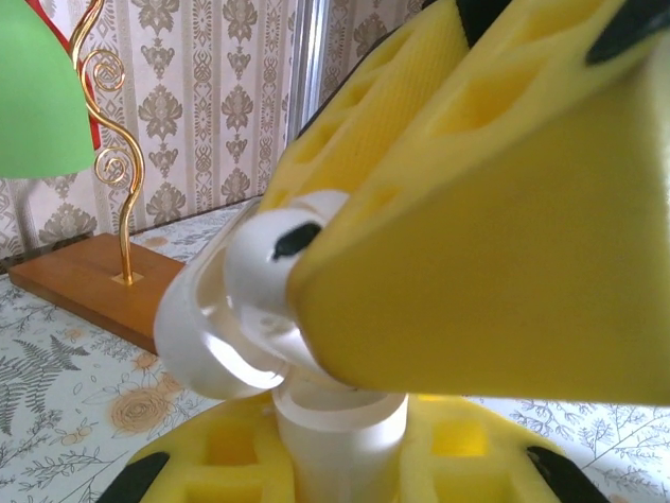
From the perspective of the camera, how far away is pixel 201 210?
2.268 feet

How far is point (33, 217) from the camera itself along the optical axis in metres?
0.48

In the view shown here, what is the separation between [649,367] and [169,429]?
340 millimetres

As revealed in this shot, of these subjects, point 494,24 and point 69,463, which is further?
point 69,463

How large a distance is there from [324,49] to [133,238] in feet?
1.50

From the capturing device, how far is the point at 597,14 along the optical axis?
0.04 m

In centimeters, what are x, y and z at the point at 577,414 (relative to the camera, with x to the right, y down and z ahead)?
(22.7, 15.2, 38.0)

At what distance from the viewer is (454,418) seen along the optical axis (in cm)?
7.0

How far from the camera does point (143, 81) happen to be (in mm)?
534

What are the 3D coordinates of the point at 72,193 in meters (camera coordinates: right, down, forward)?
(-0.323, -0.071, 0.508)

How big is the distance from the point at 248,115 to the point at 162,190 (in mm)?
199

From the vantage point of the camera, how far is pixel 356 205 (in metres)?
0.04

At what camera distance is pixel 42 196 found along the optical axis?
1.580ft

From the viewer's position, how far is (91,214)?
0.54 m

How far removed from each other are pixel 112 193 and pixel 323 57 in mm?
430

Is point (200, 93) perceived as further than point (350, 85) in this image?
Yes

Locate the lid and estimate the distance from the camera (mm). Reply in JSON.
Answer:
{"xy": [193, 314], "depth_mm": 53}

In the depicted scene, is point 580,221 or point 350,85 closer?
point 580,221
